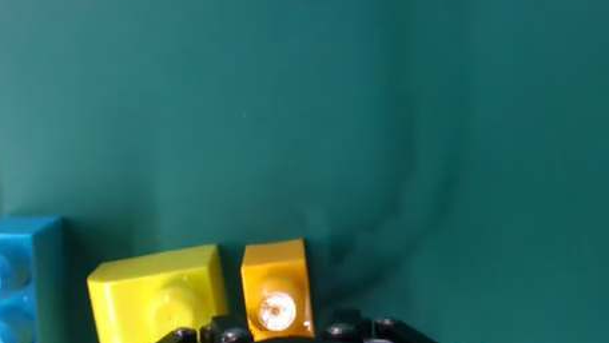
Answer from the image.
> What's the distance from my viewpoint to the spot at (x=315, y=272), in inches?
13.1 inches
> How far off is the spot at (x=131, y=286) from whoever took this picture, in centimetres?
29.0 centimetres
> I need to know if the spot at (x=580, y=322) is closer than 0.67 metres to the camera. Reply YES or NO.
YES
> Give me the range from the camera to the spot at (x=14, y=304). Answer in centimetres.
28.8 centimetres
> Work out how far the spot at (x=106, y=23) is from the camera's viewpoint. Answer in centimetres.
30.8 centimetres
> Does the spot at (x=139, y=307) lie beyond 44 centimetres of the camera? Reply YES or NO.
NO
